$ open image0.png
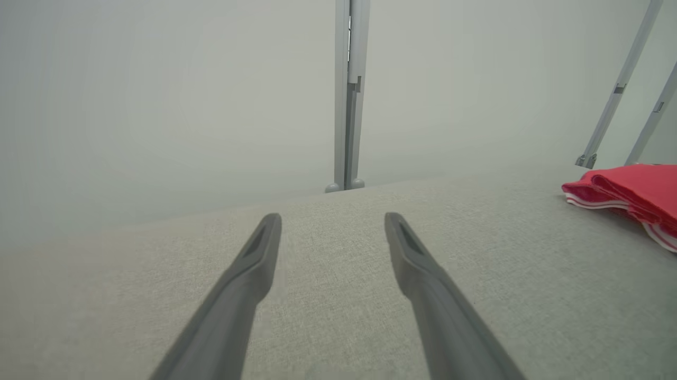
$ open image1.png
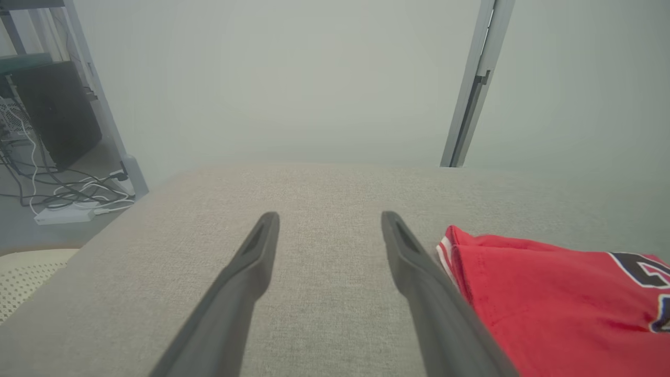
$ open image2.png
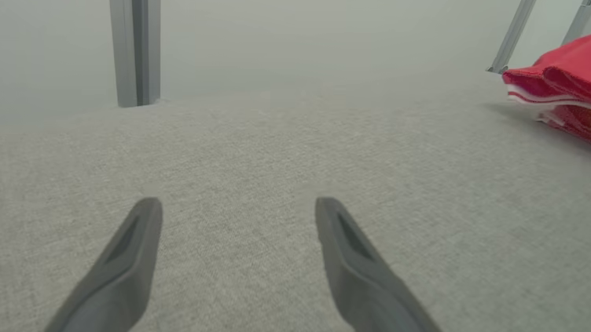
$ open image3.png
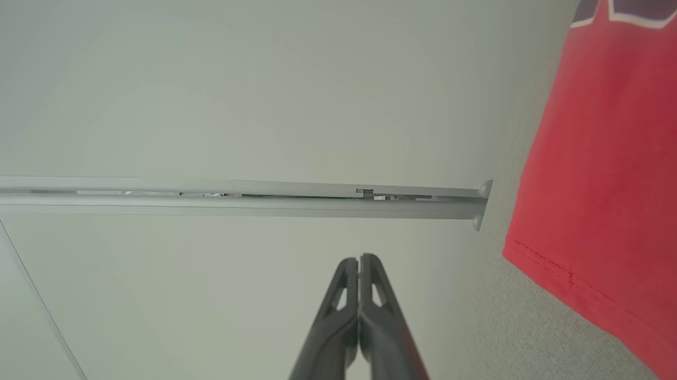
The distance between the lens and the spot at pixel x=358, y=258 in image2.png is 3.4 inches.
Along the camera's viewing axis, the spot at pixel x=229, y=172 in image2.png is 8.0 inches out.
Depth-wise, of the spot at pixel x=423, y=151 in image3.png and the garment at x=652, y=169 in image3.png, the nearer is the garment at x=652, y=169 in image3.png.
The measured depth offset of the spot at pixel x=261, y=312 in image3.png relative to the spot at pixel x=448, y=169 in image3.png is 5.4 inches.
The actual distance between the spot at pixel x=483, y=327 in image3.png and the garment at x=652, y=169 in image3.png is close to 10.9 inches.
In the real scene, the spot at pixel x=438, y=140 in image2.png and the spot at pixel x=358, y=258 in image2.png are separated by 9.0 inches, point to point.
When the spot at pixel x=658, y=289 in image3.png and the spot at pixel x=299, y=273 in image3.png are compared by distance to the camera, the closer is the spot at pixel x=658, y=289 in image3.png.
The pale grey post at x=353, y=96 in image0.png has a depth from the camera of 24.1 inches.
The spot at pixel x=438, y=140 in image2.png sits 11.5 inches from the camera.
